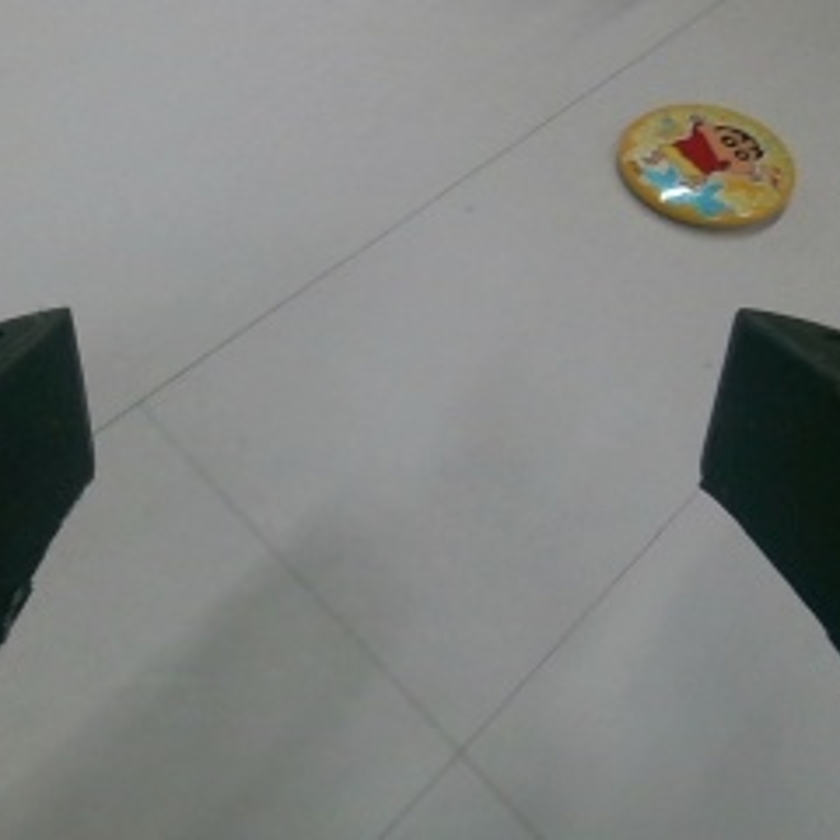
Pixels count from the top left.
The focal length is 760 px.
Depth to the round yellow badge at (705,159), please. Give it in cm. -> Close to 19.3 cm.
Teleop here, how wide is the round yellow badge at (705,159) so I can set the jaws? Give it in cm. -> Something like 4.4 cm.
